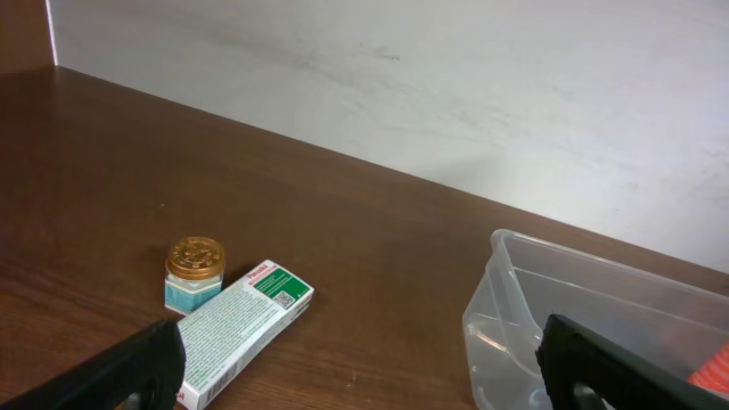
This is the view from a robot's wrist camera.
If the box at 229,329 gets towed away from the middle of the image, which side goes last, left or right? Right.
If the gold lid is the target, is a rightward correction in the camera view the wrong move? Yes.
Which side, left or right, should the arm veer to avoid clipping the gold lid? Right.
